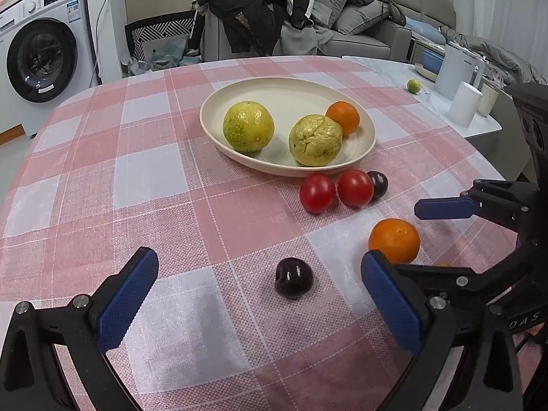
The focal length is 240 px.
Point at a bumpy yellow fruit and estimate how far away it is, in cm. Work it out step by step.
Pixel: (315, 139)
Opposite edges: (288, 140), (342, 140)
Size in the image = 342 − 288 = 54 px
Real size ≈ 4.7 cm
Depth = focal length × real size / size in the image = 240 × 4.7 / 54 = 20.9 cm
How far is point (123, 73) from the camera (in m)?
1.094
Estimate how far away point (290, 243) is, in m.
0.173
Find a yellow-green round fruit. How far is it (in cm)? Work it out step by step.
Pixel: (248, 126)
Opposite edges: (231, 106), (264, 147)
Size in the image = √((264 − 231)² + (147 − 106)²) = 53 px
Real size ≈ 4.9 cm
Depth = focal length × real size / size in the image = 240 × 4.9 / 53 = 22.2 cm
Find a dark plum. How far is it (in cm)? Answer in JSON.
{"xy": [293, 278], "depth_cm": 13.4}
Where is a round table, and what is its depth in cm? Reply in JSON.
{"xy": [115, 184], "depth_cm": 20.6}
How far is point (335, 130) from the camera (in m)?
0.198
